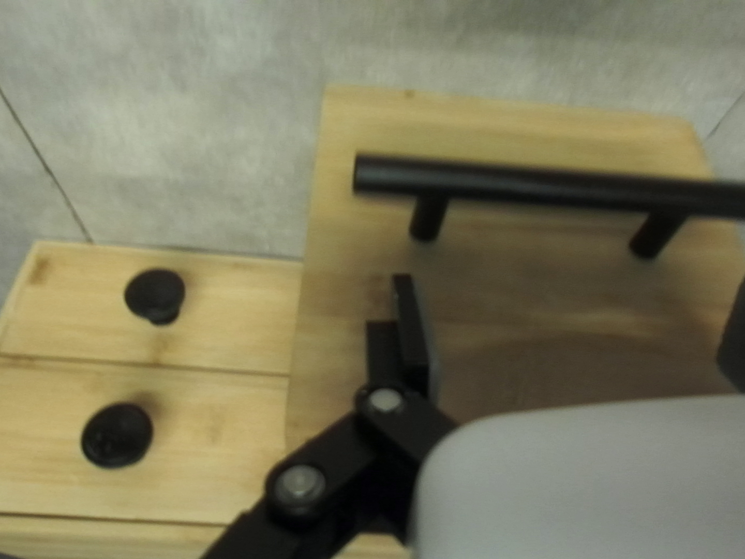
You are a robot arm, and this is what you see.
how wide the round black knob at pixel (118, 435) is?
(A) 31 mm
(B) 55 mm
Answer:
A
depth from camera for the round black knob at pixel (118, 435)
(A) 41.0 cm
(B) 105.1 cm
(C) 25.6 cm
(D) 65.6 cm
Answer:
C
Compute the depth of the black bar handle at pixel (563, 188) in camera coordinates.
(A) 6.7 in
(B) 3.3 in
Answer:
A
